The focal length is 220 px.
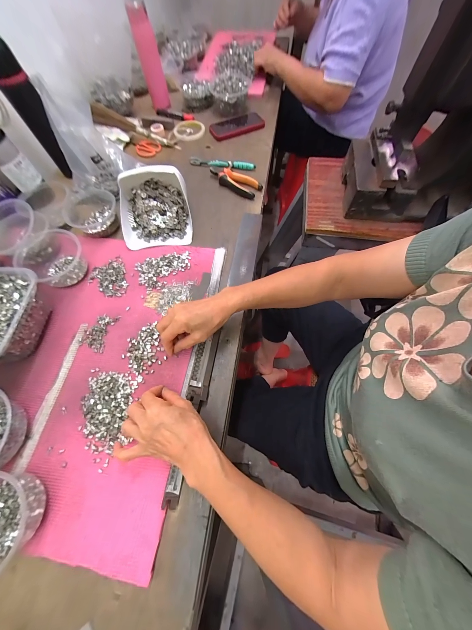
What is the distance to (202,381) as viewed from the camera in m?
0.362

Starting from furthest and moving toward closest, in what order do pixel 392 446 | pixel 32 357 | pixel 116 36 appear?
1. pixel 116 36
2. pixel 32 357
3. pixel 392 446

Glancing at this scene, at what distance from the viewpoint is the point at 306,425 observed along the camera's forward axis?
471mm

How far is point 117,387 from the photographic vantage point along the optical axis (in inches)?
14.34

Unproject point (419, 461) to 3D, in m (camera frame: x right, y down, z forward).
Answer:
(0.167, 0.134, 0.201)

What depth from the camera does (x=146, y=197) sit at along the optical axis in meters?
0.489

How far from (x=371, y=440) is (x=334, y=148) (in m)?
1.253

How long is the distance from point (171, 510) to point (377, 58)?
1.309 meters

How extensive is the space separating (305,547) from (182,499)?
0.166 metres

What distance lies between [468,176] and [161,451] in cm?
77.9

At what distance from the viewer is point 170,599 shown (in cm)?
27.2

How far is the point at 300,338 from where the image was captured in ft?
2.161

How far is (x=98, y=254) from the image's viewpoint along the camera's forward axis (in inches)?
19.10

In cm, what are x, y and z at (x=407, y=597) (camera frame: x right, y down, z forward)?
(13.6, 22.4, 17.5)

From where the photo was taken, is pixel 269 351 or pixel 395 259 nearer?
pixel 395 259

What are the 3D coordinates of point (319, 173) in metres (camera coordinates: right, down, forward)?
(0.249, -0.420, 0.655)

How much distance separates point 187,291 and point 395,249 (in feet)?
1.140

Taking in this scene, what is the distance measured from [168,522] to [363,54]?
1.268 metres

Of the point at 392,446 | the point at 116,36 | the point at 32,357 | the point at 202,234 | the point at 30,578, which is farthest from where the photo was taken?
the point at 116,36

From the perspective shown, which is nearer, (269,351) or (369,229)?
(369,229)

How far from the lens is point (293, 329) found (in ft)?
2.239

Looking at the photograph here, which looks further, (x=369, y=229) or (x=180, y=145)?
(x=180, y=145)

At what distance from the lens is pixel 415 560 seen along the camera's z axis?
18.4 centimetres
